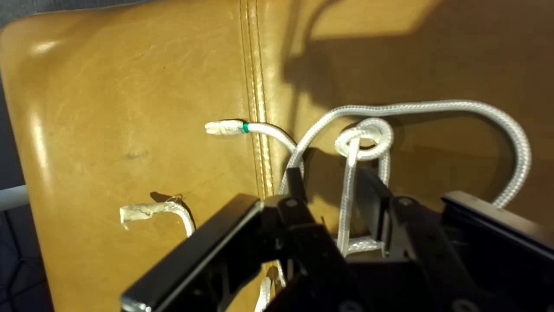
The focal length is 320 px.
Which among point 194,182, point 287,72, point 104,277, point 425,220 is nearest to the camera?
point 425,220

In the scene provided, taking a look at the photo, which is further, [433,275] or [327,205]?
[327,205]

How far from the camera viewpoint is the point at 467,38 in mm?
180

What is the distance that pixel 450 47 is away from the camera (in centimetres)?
18.3

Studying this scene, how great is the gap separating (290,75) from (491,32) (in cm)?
11.8

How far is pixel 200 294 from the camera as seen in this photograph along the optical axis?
92 mm

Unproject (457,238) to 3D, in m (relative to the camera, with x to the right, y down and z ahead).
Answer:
(0.065, 0.030, 0.114)

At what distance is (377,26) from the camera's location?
0.195 meters

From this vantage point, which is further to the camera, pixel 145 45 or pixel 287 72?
pixel 145 45

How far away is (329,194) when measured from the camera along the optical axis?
0.711 feet

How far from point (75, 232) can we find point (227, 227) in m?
0.233

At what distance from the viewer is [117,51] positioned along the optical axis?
0.825ft

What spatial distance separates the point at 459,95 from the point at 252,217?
14.4 cm

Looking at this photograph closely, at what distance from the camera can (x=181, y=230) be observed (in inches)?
9.95

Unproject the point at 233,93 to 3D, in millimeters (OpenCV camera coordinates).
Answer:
(-32, -45, 230)

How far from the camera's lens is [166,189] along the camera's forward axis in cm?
25.3

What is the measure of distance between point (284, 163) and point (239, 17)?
4.27 inches
